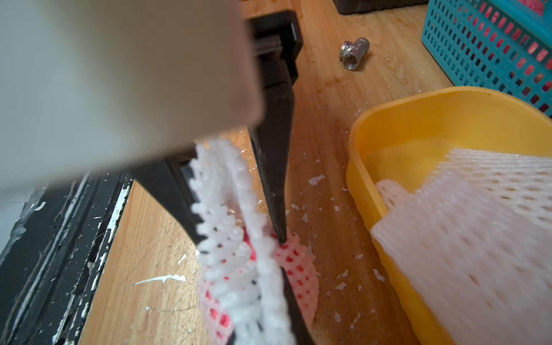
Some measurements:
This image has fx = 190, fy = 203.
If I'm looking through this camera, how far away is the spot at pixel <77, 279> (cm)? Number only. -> 19.8
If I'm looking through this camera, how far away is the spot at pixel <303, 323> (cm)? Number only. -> 6.5
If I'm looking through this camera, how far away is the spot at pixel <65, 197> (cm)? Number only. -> 24.2
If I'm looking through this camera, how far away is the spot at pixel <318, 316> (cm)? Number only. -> 16.0
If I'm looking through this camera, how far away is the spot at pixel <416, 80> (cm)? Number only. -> 26.5
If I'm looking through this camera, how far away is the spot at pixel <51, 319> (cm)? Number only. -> 18.4
